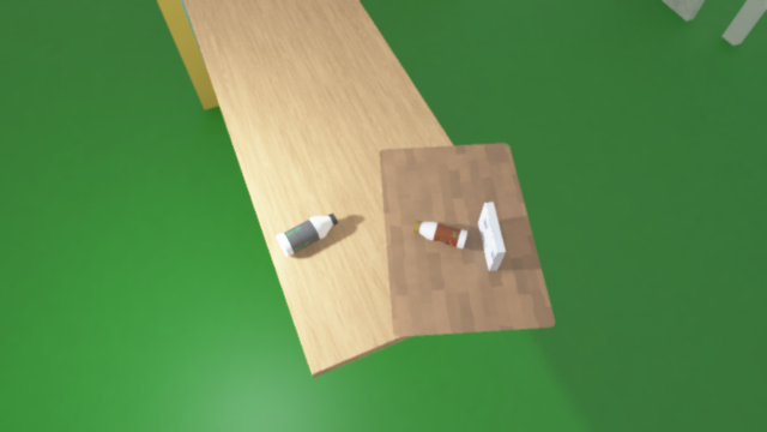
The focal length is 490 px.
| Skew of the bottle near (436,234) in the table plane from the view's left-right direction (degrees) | 18 degrees |
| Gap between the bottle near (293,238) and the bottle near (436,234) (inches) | 7.2in |
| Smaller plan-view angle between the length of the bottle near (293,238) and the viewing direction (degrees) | 57 degrees |
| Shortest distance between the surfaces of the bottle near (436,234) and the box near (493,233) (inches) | 1.5in |
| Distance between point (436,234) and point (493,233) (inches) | 5.3in |
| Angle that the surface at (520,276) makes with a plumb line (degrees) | 90 degrees |
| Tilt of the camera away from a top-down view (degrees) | 32 degrees |
